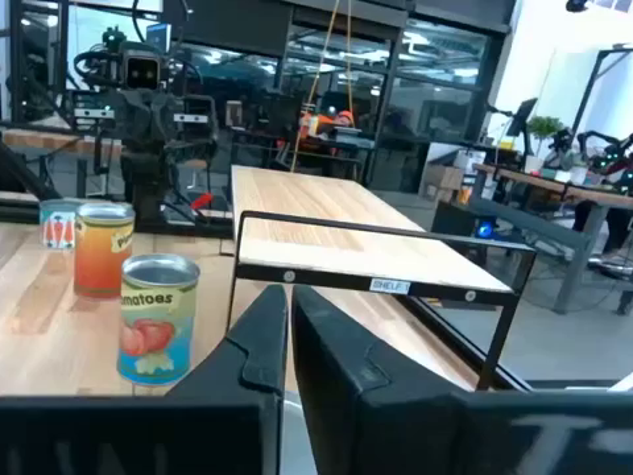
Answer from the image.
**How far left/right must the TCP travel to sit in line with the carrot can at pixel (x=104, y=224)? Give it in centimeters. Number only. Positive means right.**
-17.6

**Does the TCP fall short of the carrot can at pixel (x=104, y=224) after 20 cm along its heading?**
Yes

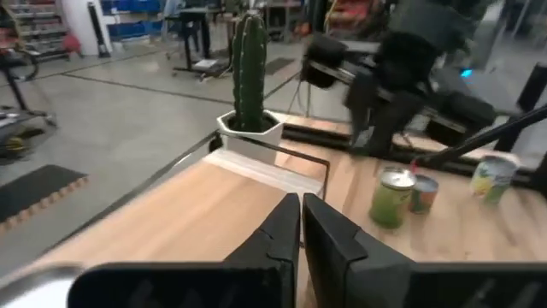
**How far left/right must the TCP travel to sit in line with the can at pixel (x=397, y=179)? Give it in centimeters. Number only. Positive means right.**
20.7

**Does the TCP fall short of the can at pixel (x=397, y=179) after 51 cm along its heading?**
No

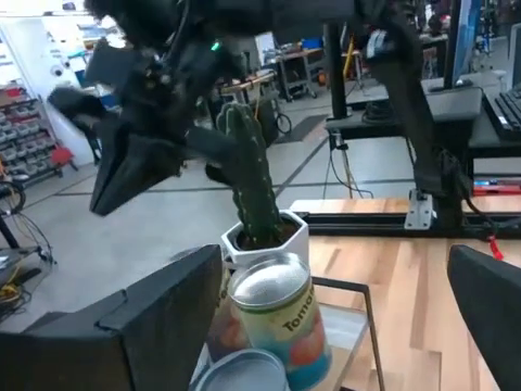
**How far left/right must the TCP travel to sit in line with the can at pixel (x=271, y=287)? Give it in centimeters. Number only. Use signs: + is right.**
-3.6

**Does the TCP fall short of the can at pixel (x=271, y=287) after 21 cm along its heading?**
No

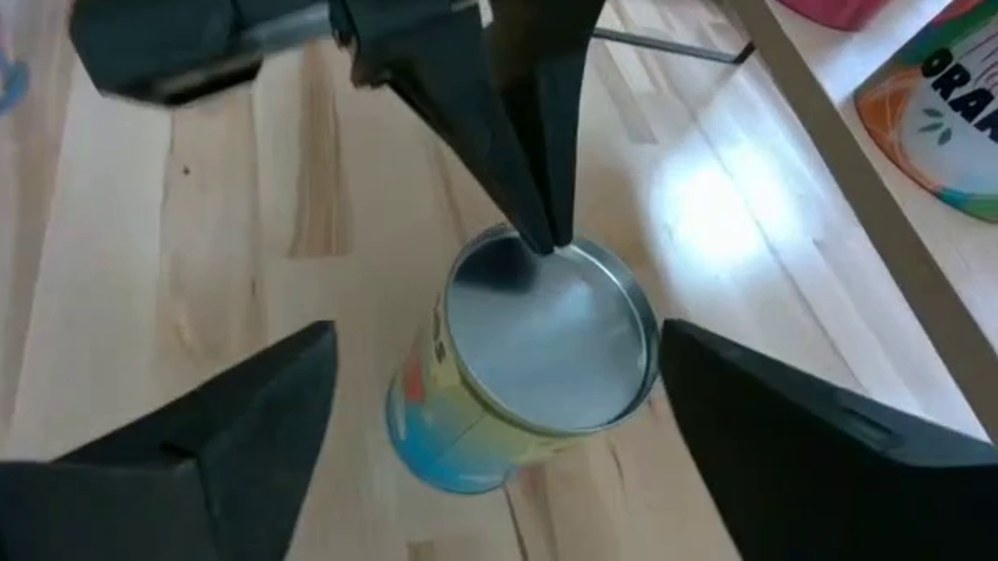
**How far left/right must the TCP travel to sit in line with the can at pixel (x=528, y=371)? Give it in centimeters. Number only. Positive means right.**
0.8

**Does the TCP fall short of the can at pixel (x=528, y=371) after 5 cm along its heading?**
No

